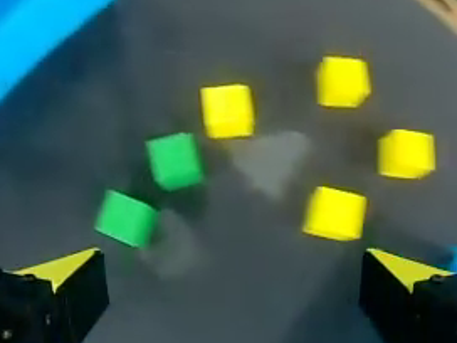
Input: Looking through the camera, which side of the green cube @ (173,155) does the yellow cube @ (333,214) sit on, right or left?
Output: Right
Input: Suppose the picture is mirrored left-to-right. Is the green cube @ (173,155) then to the right or left of the yellow cube @ (333,214)?
Output: Right
